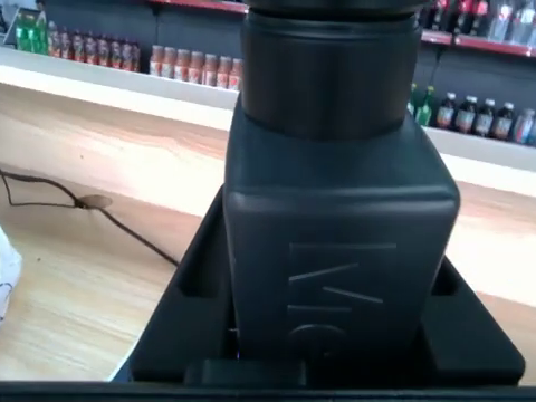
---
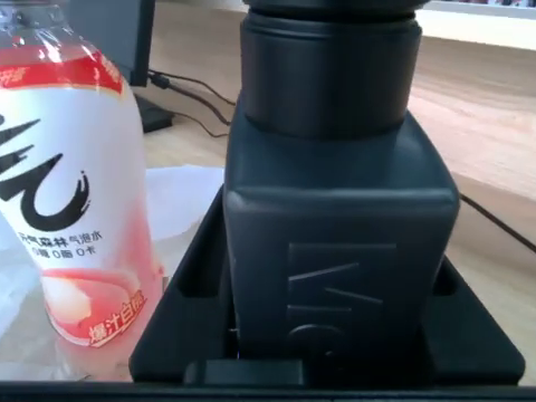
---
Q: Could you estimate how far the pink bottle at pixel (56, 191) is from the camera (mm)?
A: 146
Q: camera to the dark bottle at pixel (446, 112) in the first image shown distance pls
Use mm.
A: 1651
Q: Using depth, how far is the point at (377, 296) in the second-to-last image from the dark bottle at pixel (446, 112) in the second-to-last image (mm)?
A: 1824
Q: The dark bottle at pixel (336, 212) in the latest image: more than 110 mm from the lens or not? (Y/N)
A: N.
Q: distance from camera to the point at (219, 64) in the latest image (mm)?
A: 626
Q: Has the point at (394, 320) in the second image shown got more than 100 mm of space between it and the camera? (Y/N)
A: N.
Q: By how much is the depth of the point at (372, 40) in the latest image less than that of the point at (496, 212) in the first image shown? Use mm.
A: 346
